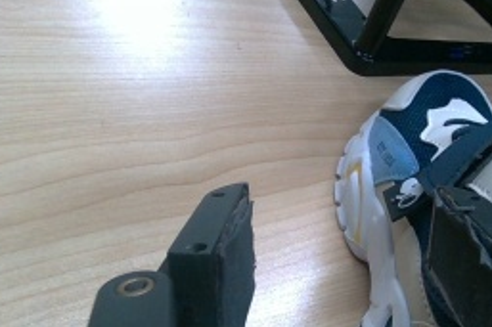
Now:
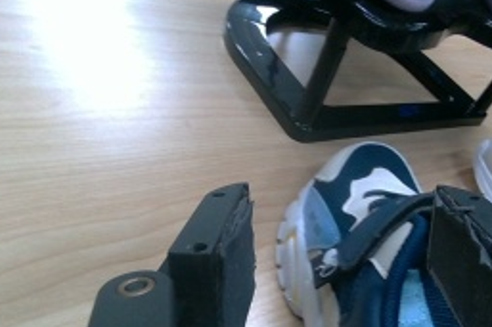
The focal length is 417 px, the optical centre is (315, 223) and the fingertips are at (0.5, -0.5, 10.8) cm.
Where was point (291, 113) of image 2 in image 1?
[352, 43]
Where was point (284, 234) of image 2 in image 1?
[344, 169]
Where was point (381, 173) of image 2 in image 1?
[460, 104]
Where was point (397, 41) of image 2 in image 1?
out of view
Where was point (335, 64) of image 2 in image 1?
out of view
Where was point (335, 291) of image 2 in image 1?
[414, 226]
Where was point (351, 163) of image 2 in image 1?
[425, 91]
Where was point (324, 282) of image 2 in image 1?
[402, 214]
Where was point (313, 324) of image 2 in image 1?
[381, 264]
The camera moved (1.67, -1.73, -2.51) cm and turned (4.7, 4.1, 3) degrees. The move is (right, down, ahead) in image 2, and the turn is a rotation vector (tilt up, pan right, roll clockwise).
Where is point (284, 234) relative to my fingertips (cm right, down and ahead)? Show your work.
Same point in image 1: (344, 169)
Lens distortion: small
Without the rotation = (344, 169) rotated by (-4.7, -4.1, -3) degrees = (312, 203)
Disparity in y = 203 - 234 = -31 px
Pixels from centre = 203 - 223 = -20 px
Depth = (focal length * move down - pixels from centre * move ahead) / disparity = (417 * (-1.73) - (-20) * (-2.51)) / (-31) = (-721.41 - 50.2) / (-31) = -771.61 / (-31) = 24.9 cm
Right of the camera = (x - centre x) * depth / focal length = (284 - 315) * 24.9 / 417 = -1.9 cm
Down from the camera = (y - centre y) * depth / focal length = (234 - 223) * 24.9 / 417 = 0.7 cm
Offset = (right, down, depth) - fingertips = (-1.9, 0.7, 24.9) - (0.5, -0.5, 10.8) = (-2.4, 1.2, 14.1) cm
Would the fingertips close on that exact spot? no
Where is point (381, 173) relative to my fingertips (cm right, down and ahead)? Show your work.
Same point in image 1: (460, 104)
Lens distortion: small
Without the rotation = (460, 104) rotated by (-4.7, -4.1, -3) degrees = (420, 136)
Disparity in x = 420 - 381 = 39 px
Pixels from centre = 420 - 315 = 105 px
Depth = (focal length * move right - pixels from centre * move ahead) / disparity = (417 * 1.67 - 105 * (-2.51)) / 39 = (696.39 - (-263.55)) / 39 = 959.94 / 39 = 24.6 cm
Right of the camera = (x - centre x) * depth / focal length = (381 - 315) * 24.6 / 417 = 3.9 cm
Down from the camera = (y - centre y) * depth / focal length = (173 - 223) * 24.6 / 417 = -2.9 cm
Offset = (right, down, depth) - fingertips = (3.9, -2.9, 24.6) - (0.5, -0.5, 10.8) = (3.4, -2.4, 13.8) cm
Would the fingertips close on that exact spot? no
